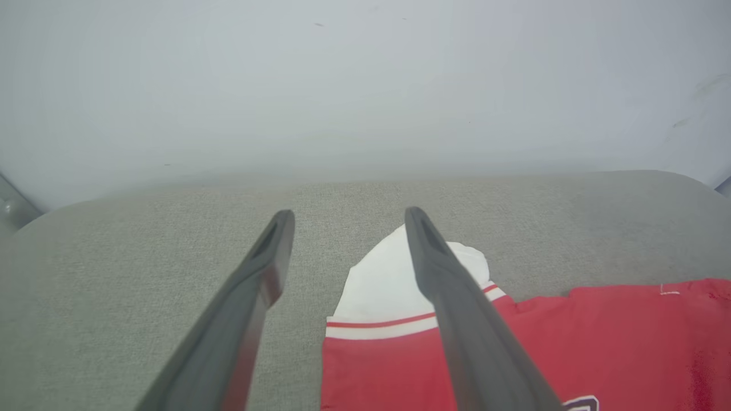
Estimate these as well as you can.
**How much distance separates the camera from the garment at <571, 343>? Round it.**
Approximately 24 centimetres.

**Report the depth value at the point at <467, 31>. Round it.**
Approximately 41 centimetres.

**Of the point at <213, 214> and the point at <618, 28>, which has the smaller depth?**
The point at <213, 214>.

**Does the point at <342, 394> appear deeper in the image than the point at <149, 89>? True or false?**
False.

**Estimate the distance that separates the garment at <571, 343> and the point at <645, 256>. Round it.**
Approximately 19 centimetres.

